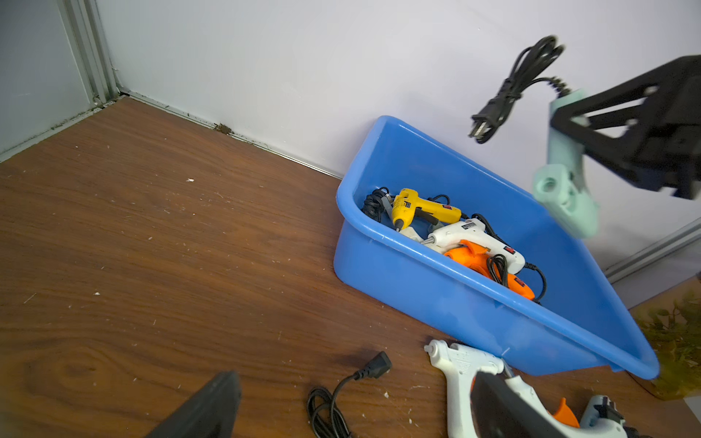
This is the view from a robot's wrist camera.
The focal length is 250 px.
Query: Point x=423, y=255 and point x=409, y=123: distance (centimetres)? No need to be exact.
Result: 30 cm
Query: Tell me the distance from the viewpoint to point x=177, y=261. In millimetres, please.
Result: 270 mm
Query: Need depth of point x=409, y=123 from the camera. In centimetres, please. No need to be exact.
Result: 44 cm
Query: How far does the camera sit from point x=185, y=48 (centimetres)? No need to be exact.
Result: 40 cm
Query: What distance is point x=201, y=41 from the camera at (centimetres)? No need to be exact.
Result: 39 cm
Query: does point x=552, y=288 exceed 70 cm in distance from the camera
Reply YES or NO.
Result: NO
